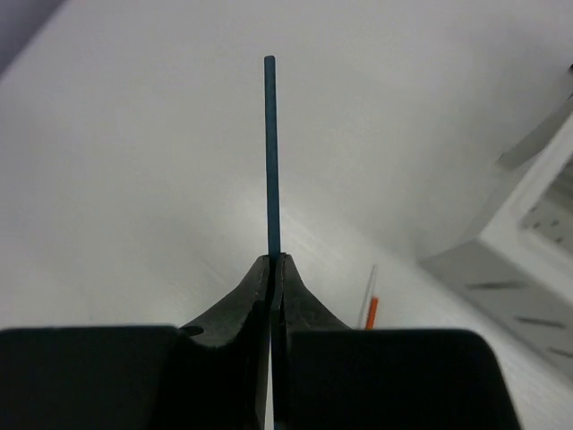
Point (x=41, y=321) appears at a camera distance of 31.8 centimeters.
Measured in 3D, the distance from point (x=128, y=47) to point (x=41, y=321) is 28.1 centimeters.
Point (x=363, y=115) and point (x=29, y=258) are 34.0 centimeters apart.
